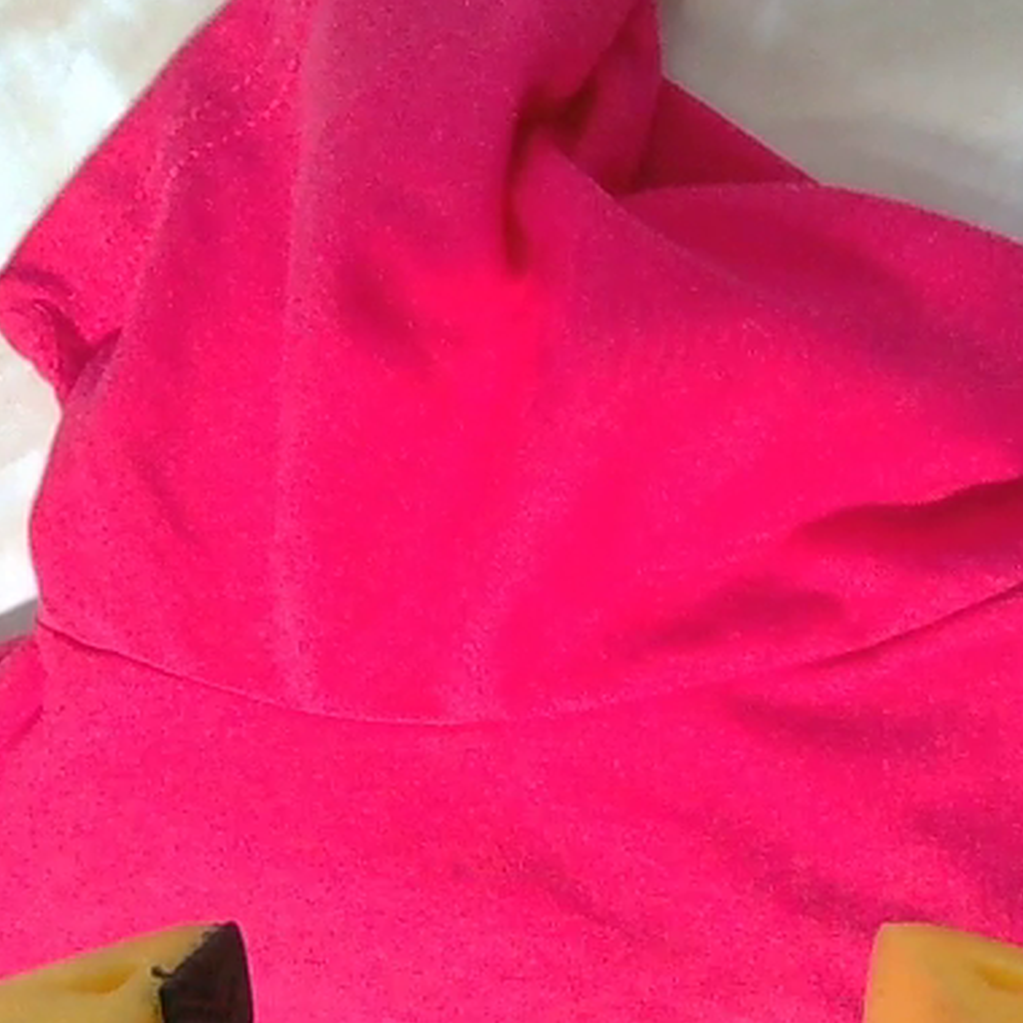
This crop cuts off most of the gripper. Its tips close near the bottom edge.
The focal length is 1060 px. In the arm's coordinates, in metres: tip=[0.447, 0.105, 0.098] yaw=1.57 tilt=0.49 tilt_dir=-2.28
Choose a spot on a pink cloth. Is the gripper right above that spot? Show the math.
Pink cloth: at (623, 563)
Where the gripper would land: (745, 733)
Error right in the picture ≈ -0.019 m
Error up in the picture ≈ 0.027 m
Picture right, in the arm's axes = (cos(yaw), sin(yaw)) = (cos(1.57), sin(1.57)) = (0.001, 1.000)
Picture up, in the arm's axes = (-sin(yaw), cos(yaw)) = (-1.000, 0.001)
Move = error right × picture right + error up × picture up = -0.019 × (0.001, 1.000) + 0.027 × (-1.000, 0.001) = (-0.027, -0.019) m
New position = tip + move = (0.447, 0.105) + (-0.027, -0.019) = (0.420, 0.086) m
Distance to move = √((-0.027)² + (-0.019)²) = 0.033 m
Lined up (within 0.02 m)? 0.033 ≥ 0.02, so no
